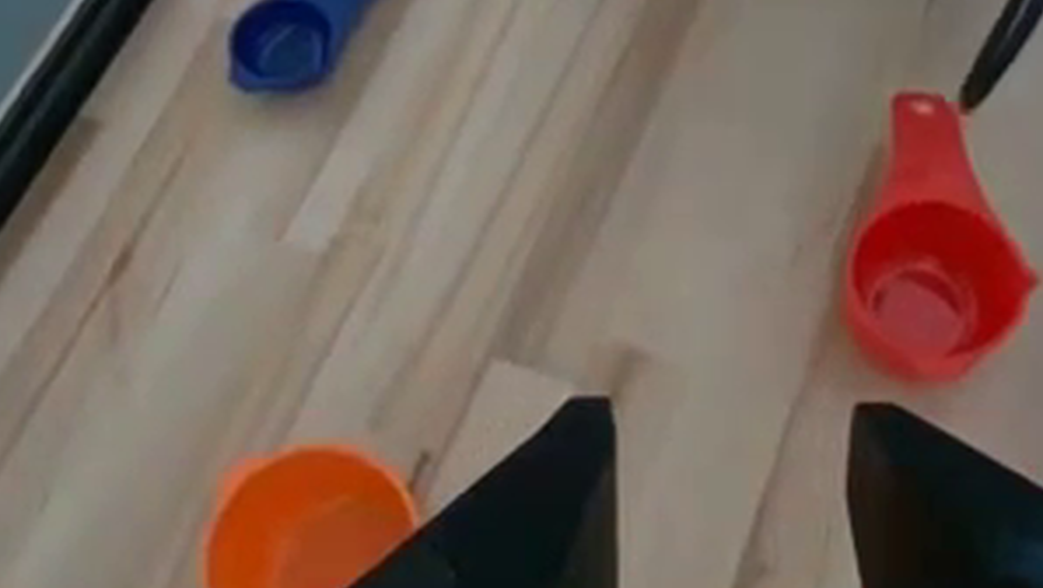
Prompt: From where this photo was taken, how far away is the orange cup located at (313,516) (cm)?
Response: About 46cm.

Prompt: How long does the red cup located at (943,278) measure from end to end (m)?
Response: About 0.10m.

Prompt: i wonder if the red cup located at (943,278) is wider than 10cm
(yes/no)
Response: No.

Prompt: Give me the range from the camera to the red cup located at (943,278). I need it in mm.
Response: About 512mm.

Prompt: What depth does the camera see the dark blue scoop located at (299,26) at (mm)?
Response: About 579mm.

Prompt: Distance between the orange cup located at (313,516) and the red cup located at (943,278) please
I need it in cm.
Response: About 29cm.

